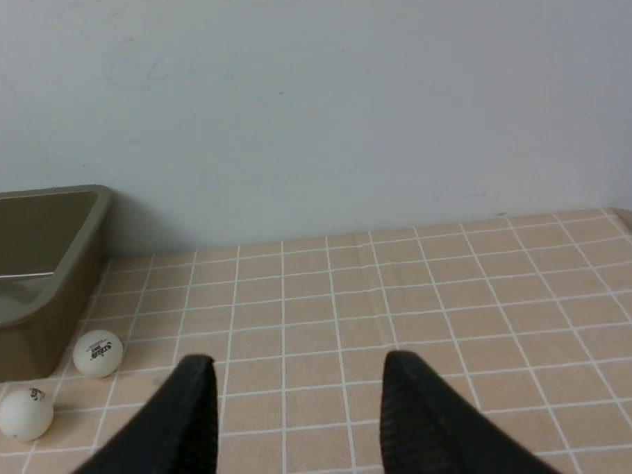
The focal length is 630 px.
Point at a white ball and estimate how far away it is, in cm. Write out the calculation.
Position in the image: (97, 354)
Edge pixels: (73, 353), (123, 353)
Span in pixels = 123 - 73 = 50 px
Physical span: about 4.0 cm
Distance from the camera = focal length * physical span / span in pixels = 630 * 4.0 / 50 = 50.4 cm
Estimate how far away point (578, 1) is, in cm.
55.4
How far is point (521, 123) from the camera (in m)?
0.62
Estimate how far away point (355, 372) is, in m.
0.51
